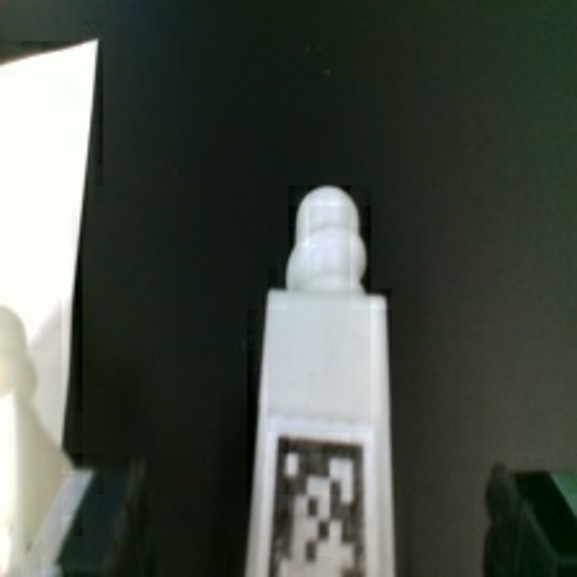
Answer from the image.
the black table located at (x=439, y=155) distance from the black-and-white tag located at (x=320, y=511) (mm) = 105
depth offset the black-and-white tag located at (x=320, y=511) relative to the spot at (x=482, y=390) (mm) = -41
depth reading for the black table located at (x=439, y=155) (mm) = 158
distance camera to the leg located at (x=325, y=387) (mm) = 94
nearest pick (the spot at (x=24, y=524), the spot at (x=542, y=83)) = spot at (x=24, y=524)
